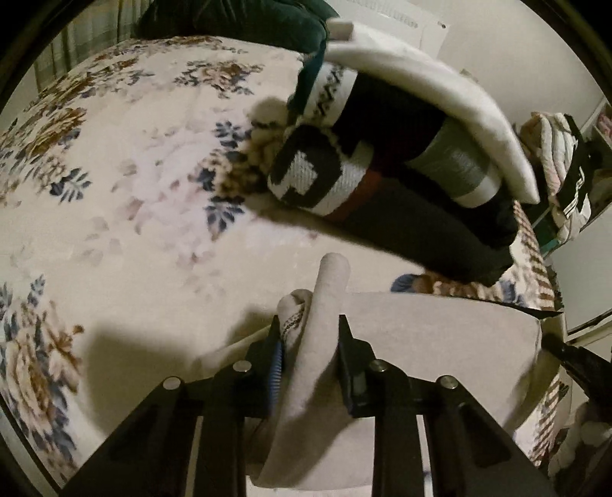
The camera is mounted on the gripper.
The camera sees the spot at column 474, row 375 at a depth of 146 millimetres.
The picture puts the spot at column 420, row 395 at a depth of 63 millimetres.
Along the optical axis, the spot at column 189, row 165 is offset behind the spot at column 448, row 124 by 83 millimetres.
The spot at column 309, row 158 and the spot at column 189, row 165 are 133 millimetres apart.
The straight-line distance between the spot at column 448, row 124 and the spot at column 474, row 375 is 197 millimetres.
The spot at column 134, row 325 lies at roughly 131 millimetres from the camera.
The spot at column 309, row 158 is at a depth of 149 millimetres.
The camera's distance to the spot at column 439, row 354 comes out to 141 millimetres.
